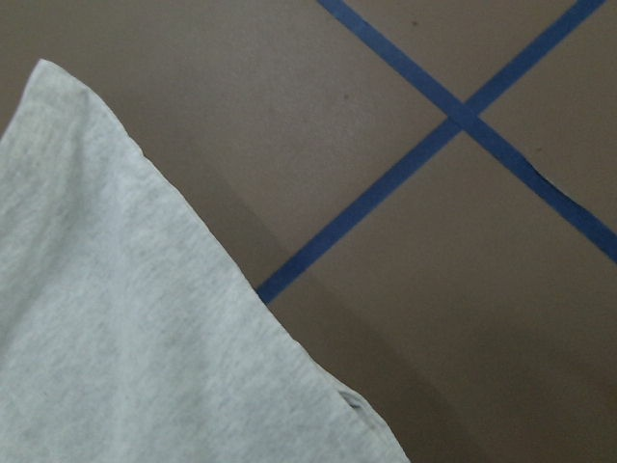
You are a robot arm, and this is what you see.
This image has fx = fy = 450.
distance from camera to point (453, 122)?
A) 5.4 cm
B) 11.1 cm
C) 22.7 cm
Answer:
C
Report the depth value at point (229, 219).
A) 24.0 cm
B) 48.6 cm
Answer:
A
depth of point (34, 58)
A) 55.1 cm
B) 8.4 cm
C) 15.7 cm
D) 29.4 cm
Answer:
D
